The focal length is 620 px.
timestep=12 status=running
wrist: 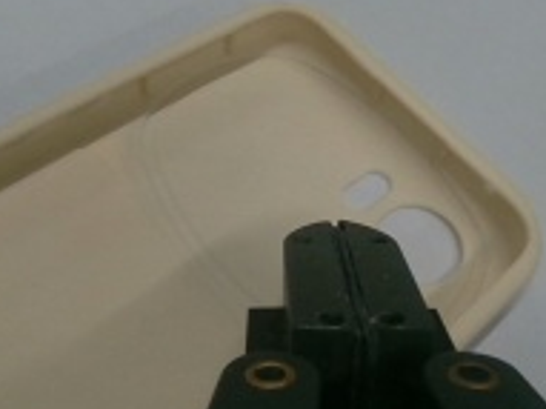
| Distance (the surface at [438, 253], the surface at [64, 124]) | 0.08 m |
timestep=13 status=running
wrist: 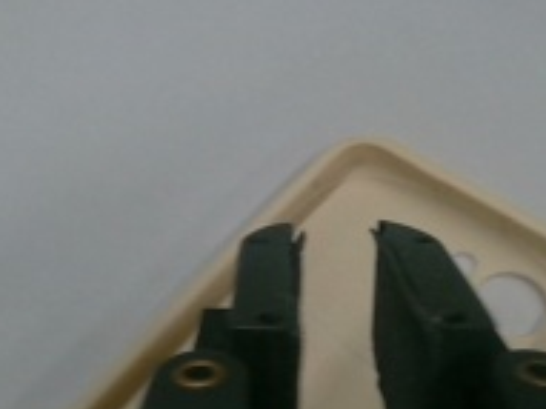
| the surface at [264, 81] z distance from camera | 0.20 m |
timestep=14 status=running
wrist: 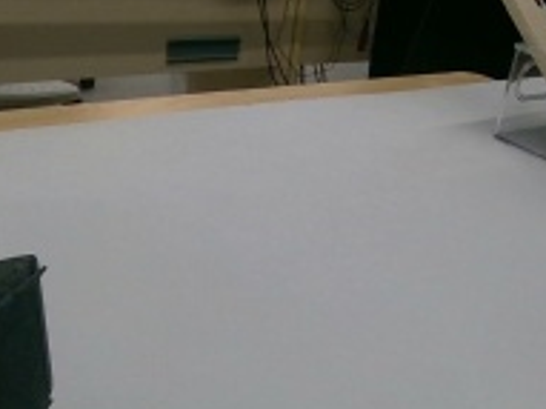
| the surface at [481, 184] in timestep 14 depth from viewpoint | 0.41 m |
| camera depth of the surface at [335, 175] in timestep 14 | 0.40 m |
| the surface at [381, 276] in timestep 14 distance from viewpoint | 0.29 m |
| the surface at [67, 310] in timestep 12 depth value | 0.11 m |
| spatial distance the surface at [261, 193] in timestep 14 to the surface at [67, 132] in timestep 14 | 0.14 m |
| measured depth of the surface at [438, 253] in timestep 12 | 0.13 m |
